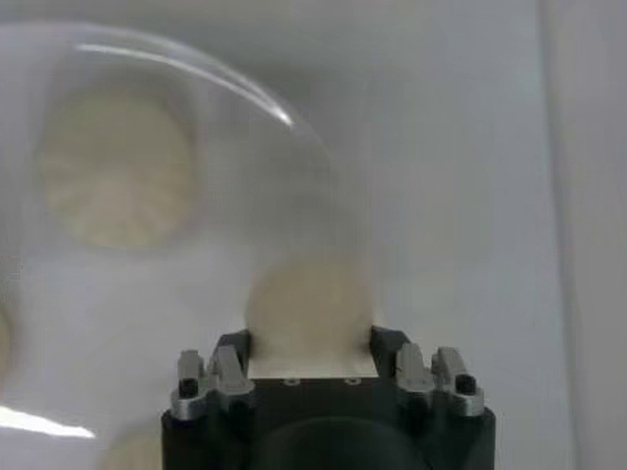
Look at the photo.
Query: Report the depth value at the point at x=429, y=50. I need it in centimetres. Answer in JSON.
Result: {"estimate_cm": 31.1}
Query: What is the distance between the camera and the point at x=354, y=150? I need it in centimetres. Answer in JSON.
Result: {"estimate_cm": 28.8}
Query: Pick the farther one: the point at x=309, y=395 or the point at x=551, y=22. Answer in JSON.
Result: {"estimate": "point at x=551, y=22"}
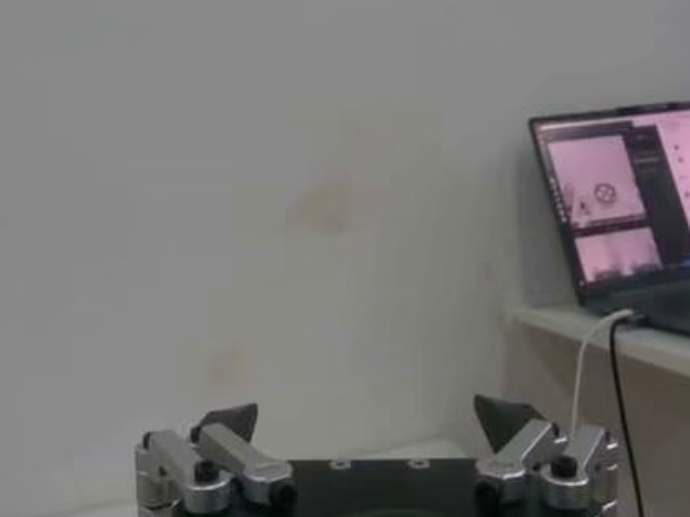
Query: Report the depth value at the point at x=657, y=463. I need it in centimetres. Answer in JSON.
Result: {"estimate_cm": 76.6}
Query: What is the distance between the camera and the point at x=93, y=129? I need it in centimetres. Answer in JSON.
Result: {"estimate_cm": 62.8}
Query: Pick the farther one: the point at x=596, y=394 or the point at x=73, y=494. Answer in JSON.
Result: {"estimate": "point at x=596, y=394"}
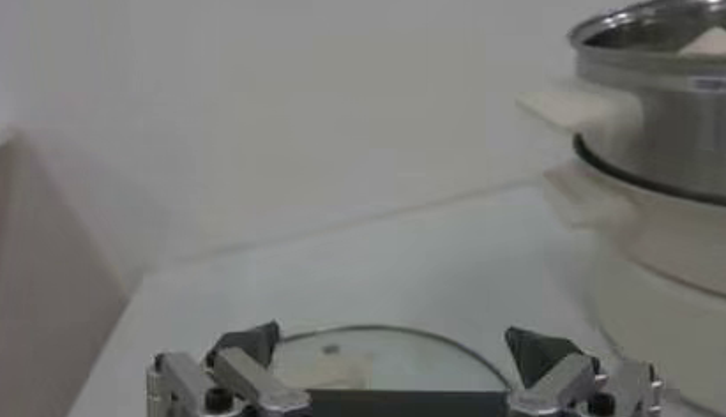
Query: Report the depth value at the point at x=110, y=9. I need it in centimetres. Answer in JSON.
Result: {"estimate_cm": 59.9}
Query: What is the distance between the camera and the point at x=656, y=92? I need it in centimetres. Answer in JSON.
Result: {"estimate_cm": 29.4}
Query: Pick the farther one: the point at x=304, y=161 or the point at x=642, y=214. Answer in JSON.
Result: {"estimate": "point at x=304, y=161"}
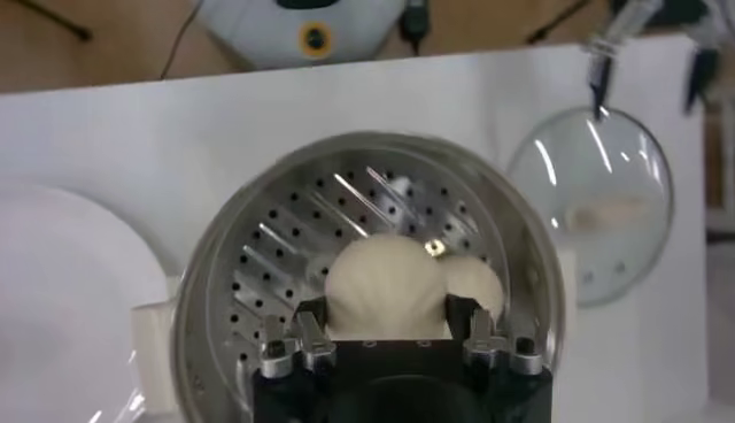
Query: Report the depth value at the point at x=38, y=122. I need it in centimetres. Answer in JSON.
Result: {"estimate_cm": 41.1}
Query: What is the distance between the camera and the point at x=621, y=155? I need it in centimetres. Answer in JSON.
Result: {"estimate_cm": 55.5}
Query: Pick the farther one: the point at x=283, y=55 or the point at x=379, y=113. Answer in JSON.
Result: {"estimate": "point at x=283, y=55"}
